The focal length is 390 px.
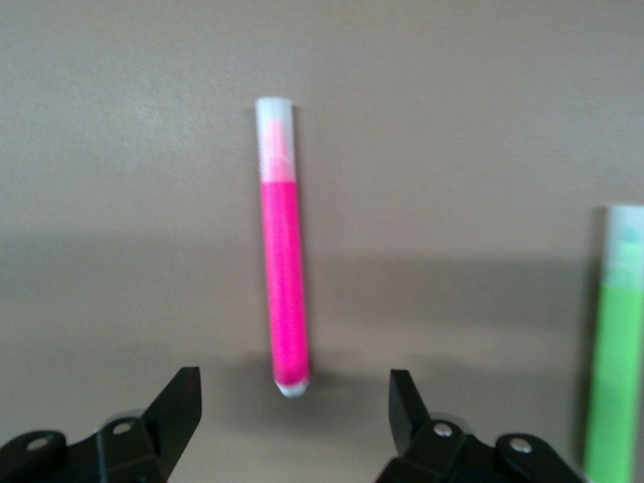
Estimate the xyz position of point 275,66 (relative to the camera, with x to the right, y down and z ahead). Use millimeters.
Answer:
(-22, -78, 172)

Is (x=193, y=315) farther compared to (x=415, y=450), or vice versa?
(x=193, y=315)

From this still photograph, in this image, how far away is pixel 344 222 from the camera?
0.179 metres

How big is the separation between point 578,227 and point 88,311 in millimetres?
236

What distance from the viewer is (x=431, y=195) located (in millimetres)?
174

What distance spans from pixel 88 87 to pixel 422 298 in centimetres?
18.4

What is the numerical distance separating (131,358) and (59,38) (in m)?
0.156

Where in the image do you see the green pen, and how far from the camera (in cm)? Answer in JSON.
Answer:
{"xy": [614, 352], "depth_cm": 17.0}

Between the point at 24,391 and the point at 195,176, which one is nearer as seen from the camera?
the point at 195,176

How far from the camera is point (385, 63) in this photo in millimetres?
168

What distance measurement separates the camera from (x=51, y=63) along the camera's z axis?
180 mm

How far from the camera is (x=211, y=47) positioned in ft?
0.569

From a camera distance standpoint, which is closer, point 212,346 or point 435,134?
point 435,134

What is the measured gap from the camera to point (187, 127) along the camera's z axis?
0.179 metres

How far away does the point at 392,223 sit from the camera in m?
0.177

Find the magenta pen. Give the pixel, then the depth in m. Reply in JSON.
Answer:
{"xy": [281, 252], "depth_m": 0.174}

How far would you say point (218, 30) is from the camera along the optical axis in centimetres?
17.2

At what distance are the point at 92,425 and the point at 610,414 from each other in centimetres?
25.1

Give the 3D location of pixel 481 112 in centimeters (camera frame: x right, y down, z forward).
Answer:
(6.8, -5.7, 16.8)
